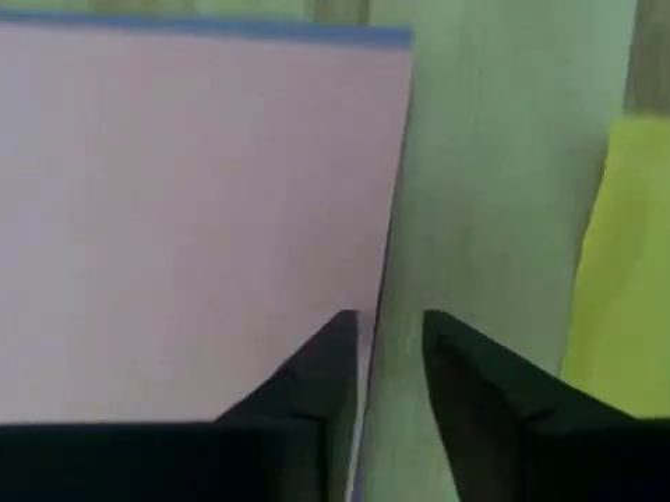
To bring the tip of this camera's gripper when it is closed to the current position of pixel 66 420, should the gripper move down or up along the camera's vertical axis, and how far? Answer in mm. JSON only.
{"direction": "down", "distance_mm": 38}

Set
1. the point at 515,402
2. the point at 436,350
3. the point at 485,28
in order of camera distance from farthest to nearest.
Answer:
the point at 485,28 > the point at 436,350 > the point at 515,402

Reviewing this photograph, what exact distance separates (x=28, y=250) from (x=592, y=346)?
183 mm

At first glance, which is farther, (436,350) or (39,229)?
(39,229)

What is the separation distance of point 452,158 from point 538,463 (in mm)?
100

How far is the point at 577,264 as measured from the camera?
131 mm

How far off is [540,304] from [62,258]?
15.6 centimetres

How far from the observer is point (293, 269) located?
0.458 feet

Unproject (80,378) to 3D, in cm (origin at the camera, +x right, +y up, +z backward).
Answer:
(-8.7, -4.4, -15.7)

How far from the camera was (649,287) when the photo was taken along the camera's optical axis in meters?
0.125

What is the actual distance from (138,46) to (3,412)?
0.134 m

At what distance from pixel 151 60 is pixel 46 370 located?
0.361 ft

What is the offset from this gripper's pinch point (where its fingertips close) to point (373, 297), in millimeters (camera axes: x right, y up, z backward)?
(-4, 6, -25)

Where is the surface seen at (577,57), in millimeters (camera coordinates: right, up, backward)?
(71, 57, -129)

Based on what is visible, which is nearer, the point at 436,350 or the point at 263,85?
the point at 436,350

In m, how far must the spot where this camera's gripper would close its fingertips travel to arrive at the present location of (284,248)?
0.048

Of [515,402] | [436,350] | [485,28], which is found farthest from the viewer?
[485,28]

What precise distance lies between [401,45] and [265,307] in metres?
0.089

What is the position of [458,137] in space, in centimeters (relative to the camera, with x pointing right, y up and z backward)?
(3.8, 3.5, -13.6)

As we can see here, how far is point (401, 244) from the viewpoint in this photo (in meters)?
0.141

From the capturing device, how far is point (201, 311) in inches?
5.84

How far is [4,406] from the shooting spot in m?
0.162

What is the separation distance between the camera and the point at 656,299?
125mm

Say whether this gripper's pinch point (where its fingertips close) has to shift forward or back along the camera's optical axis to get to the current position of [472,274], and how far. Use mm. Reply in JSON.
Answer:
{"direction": "forward", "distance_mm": 28}

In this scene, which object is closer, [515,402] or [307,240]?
[515,402]

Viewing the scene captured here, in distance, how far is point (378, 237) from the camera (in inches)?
5.21

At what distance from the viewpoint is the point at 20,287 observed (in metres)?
0.159
